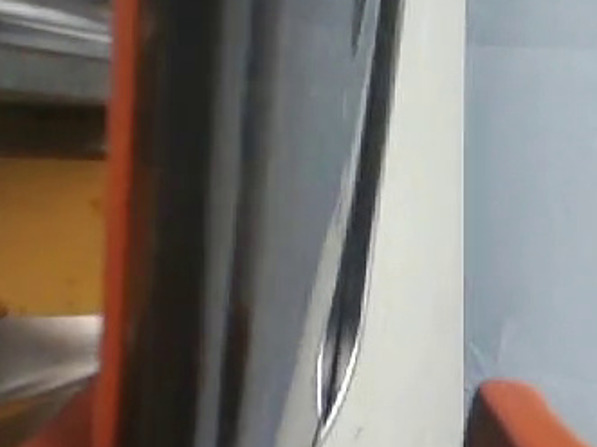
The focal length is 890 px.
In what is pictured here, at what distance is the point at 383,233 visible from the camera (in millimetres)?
435

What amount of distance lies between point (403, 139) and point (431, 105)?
4.9cm

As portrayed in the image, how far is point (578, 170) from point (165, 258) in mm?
537

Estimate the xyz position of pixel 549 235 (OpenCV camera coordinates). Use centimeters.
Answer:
(17.0, 0.8, 60.1)

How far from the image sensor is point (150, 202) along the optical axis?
0.072 meters

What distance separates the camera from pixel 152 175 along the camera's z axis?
71 mm

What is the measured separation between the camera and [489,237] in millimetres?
622

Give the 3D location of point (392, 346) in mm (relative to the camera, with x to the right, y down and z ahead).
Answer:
(50, 66, 474)

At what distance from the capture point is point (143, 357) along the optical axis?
74mm

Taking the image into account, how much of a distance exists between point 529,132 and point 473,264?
10.9cm

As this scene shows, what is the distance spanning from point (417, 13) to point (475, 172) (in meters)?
0.189

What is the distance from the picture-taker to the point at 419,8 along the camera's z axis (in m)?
0.440

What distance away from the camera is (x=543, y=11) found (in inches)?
21.33

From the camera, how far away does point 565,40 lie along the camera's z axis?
1.782 ft

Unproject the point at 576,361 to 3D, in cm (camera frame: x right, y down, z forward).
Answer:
(19.7, 9.8, 63.1)

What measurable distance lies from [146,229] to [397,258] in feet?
1.299

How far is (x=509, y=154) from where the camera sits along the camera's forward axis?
0.589m
